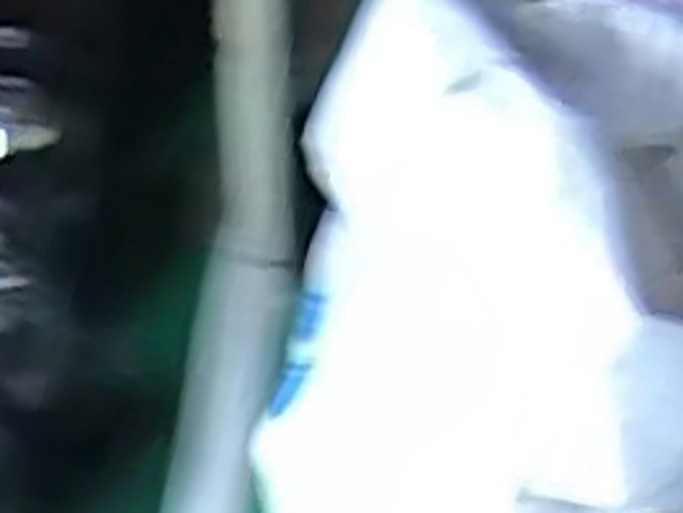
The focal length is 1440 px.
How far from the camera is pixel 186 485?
94.8cm

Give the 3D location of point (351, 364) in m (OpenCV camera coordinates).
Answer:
(0.006, 0.062, 0.822)

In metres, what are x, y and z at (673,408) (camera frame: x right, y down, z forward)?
(0.165, 0.075, 0.704)

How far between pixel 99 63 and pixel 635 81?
41.1cm

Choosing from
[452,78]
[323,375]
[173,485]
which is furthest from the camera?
[173,485]

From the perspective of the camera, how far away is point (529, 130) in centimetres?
76.7

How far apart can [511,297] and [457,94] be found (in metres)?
0.12

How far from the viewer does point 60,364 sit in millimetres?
888

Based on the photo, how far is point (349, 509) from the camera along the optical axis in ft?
2.65

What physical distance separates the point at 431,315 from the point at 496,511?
4.56 inches

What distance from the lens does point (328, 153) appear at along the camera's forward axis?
31.71 inches

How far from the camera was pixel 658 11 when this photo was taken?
2.859 ft

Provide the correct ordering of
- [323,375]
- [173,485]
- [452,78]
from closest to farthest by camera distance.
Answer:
[452,78] → [323,375] → [173,485]

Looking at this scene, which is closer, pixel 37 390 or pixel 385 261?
pixel 385 261

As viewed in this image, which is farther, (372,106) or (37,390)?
(37,390)

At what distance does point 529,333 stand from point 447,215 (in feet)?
0.27

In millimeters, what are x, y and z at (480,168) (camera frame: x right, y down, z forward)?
(75, -47, 770)

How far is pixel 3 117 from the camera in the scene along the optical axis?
942 mm

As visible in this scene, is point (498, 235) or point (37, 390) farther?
point (37, 390)

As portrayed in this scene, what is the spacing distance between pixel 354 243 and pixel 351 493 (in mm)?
142

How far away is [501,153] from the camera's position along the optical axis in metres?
0.77

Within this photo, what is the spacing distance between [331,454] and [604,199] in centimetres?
22.7

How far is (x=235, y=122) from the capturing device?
0.95 meters
